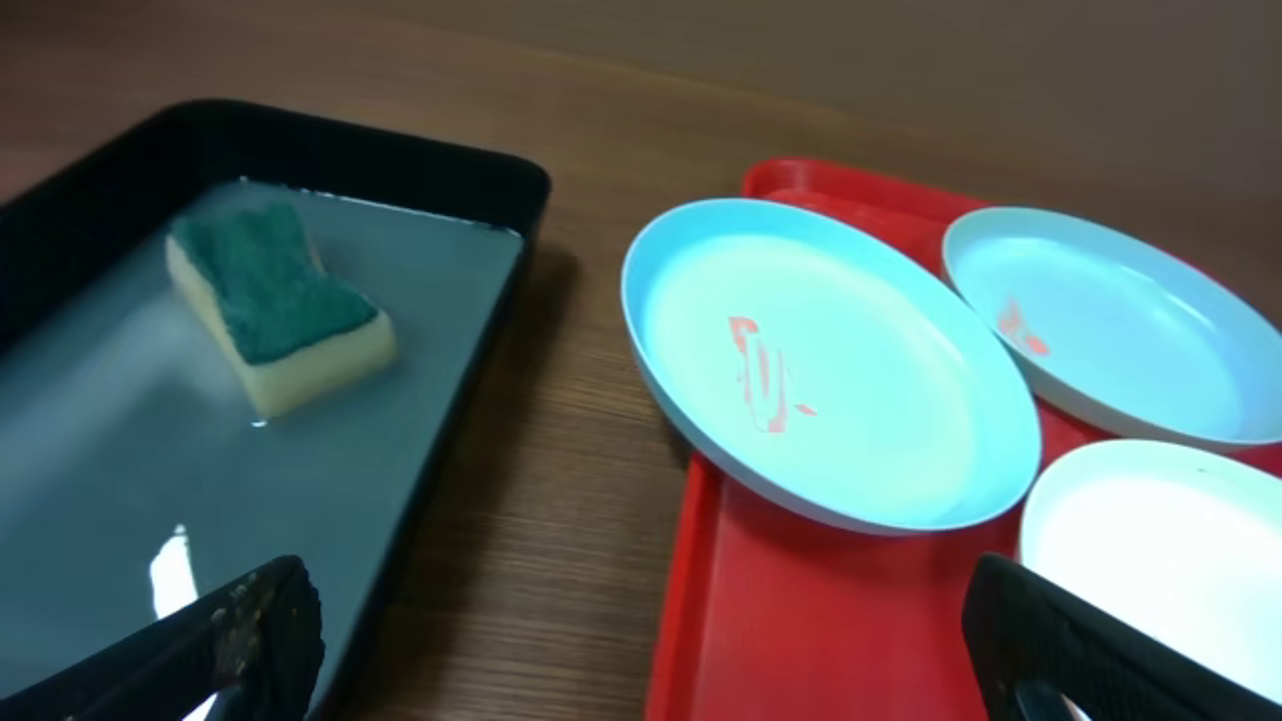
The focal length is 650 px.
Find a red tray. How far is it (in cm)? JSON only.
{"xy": [812, 609], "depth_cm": 21.5}
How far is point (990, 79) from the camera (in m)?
0.507
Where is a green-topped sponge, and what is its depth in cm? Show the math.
Position in the image: (301, 331)
Opposite edges: (215, 337), (322, 267)
Size in the image = sqrt((322 - 215)^2 + (337 - 267)^2) = 128 px
Actual size: about 4.5 cm
Distance = focal length * actual size / size in the image = 650 * 4.5 / 128 = 22.9 cm
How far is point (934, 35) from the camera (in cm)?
49.1
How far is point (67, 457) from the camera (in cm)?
21.1
